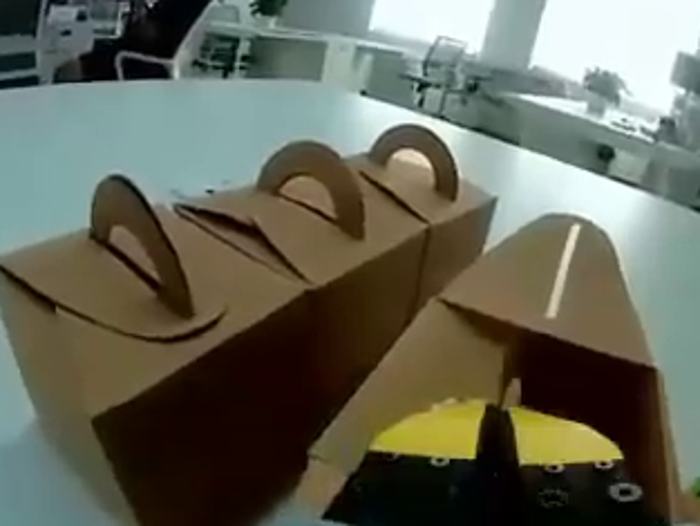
Is pixel (336, 12) more than 2.6 m from where the picture was taken? Reply YES or NO.
YES.
How far back is pixel (640, 79) relative to pixel (692, 368), as seen by the camera?
3.14 m.
Estimate depth: pixel (694, 242).
0.55 m.
